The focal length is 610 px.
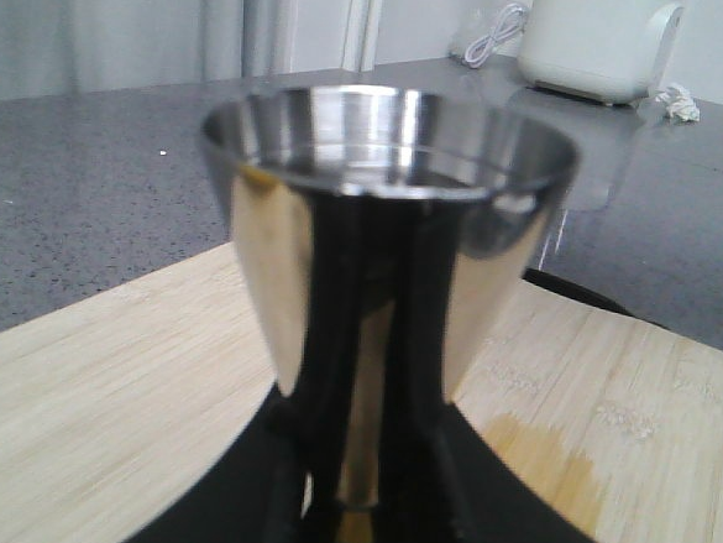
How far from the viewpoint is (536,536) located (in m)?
0.062

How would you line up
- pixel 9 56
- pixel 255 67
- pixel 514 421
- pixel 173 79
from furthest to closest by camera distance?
pixel 255 67
pixel 173 79
pixel 9 56
pixel 514 421

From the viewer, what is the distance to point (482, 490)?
0.228ft

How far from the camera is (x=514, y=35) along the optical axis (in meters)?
1.039

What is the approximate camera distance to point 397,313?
65 mm

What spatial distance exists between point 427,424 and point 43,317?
0.624ft

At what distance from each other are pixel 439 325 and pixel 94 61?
0.598 m

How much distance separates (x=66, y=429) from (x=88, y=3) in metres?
0.491

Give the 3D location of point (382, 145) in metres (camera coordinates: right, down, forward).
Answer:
(0.004, -0.023, 0.109)

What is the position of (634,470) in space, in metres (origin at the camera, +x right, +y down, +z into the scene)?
(0.087, 0.063, 0.201)

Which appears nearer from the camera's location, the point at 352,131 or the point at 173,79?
the point at 352,131

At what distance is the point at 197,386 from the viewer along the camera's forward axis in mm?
205

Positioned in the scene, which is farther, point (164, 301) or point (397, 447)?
point (164, 301)

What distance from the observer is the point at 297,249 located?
0.206 feet

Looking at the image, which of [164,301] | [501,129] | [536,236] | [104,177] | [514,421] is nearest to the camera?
[536,236]

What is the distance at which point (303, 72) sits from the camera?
0.795 metres

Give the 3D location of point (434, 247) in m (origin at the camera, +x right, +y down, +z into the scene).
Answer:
(0.007, -0.002, 0.061)

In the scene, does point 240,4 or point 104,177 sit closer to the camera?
point 104,177

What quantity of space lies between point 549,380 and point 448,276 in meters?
0.188

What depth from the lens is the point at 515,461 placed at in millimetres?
196

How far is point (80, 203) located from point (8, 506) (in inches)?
9.03

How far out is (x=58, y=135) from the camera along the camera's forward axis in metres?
0.440
